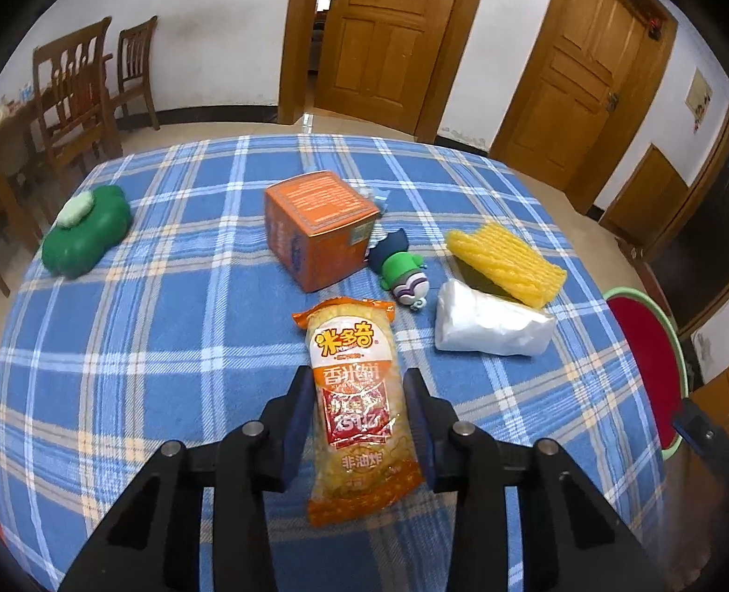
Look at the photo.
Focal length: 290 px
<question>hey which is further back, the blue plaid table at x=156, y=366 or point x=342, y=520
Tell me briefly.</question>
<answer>Farther: the blue plaid table at x=156, y=366</answer>
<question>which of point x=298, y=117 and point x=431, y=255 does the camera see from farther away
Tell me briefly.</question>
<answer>I'd go with point x=298, y=117.</answer>
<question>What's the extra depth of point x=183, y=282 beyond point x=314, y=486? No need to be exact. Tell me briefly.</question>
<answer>Point x=183, y=282 is 5 cm farther back.</answer>
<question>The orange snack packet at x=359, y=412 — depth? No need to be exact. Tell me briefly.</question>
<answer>I'd estimate 11 cm.</answer>
